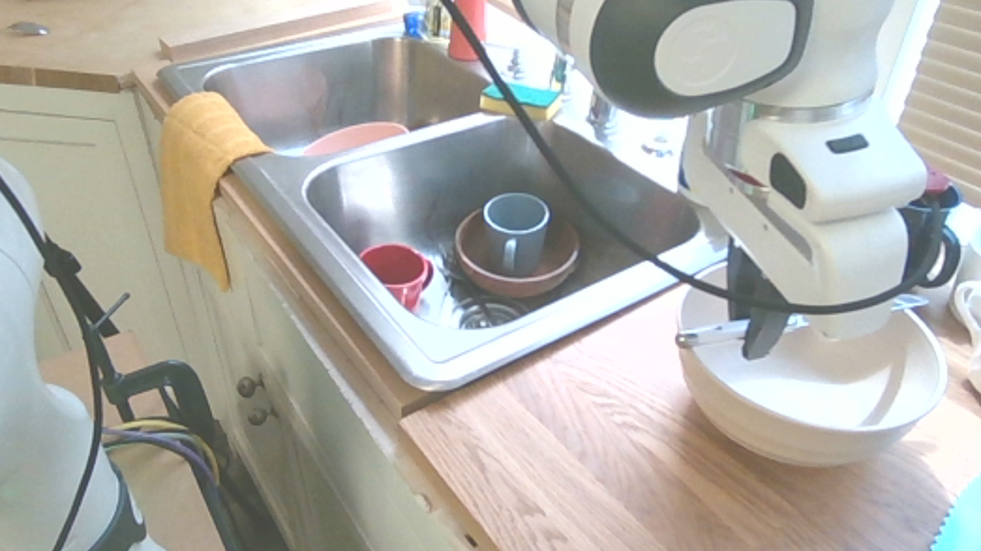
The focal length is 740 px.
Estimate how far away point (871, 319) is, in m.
0.41
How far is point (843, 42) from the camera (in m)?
0.37
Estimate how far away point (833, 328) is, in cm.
41.0
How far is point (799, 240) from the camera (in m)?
0.43
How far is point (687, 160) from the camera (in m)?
0.56
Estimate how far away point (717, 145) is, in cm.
44.4
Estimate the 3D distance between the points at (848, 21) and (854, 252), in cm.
11.7
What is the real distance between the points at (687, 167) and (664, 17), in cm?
24.7
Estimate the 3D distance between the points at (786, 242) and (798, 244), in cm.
1.1
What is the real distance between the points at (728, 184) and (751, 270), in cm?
6.9
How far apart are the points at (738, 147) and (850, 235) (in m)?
0.08
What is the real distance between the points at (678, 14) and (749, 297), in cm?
27.7
